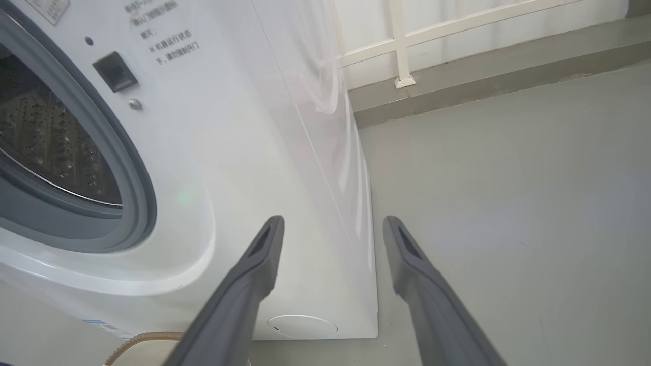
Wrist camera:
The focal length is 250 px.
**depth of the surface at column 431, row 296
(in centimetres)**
around 6.6 centimetres

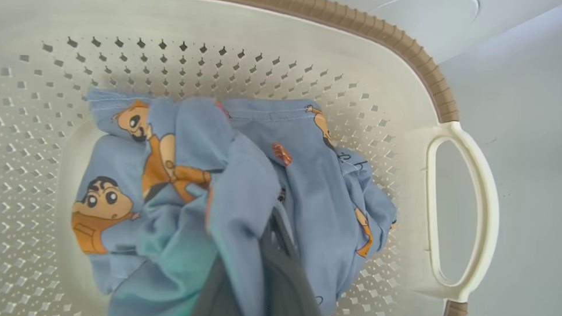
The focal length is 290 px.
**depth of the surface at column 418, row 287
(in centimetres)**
around 18.5 centimetres

